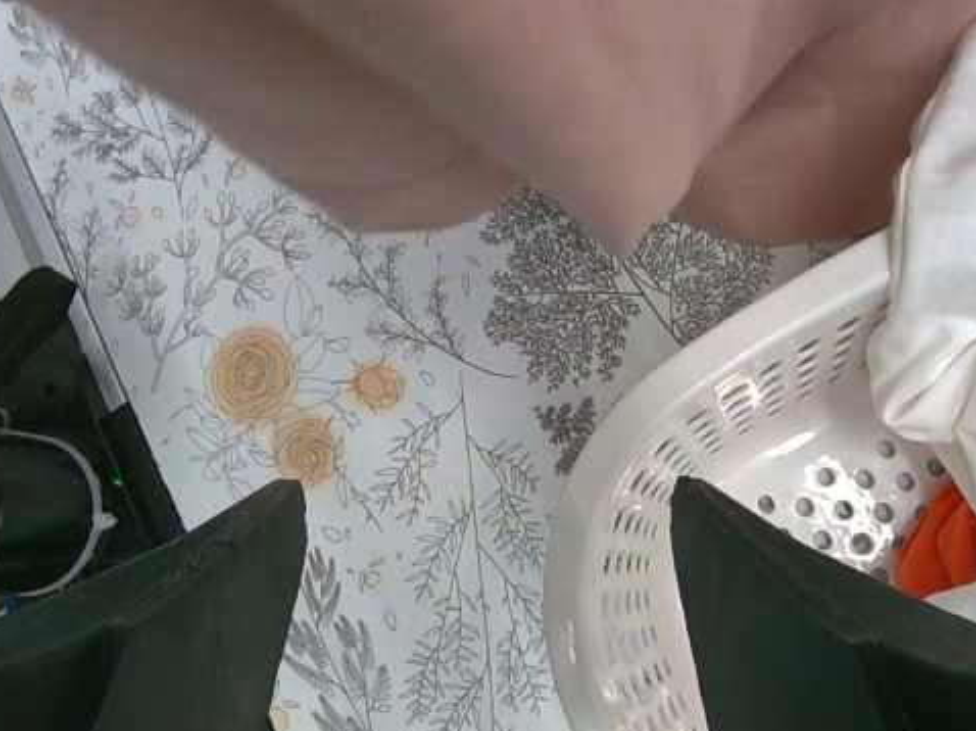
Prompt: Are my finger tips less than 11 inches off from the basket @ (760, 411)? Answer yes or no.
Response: Yes.

